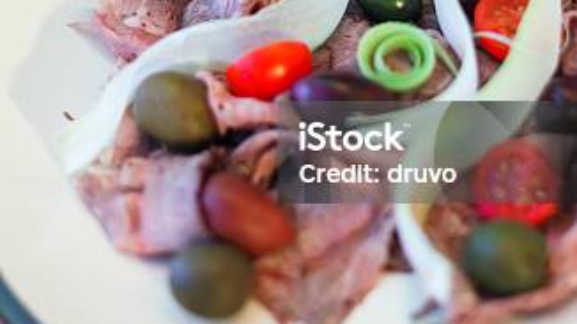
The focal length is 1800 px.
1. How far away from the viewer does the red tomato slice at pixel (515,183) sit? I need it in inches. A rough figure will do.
18 in
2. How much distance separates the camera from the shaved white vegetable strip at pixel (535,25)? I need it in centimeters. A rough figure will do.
48 cm
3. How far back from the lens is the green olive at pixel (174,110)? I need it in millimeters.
467 mm
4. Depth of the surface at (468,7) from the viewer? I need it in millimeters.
497 mm
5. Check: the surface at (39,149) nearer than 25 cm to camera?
No
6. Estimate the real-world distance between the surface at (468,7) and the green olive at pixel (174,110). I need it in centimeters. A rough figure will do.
9 cm
